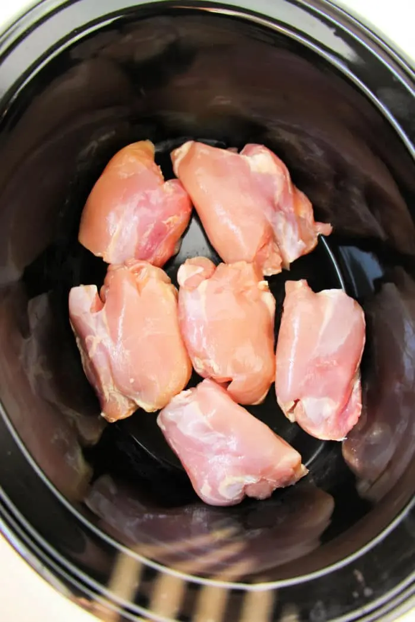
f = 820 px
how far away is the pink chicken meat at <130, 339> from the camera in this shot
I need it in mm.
approximately 557 mm
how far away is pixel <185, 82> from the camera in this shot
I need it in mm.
approximately 549 mm
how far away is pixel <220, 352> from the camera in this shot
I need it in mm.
approximately 559 mm
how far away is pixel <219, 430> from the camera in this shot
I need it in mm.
approximately 556 mm
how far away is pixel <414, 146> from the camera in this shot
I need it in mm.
approximately 477 mm
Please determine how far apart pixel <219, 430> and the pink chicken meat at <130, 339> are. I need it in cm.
approximately 8.6 cm
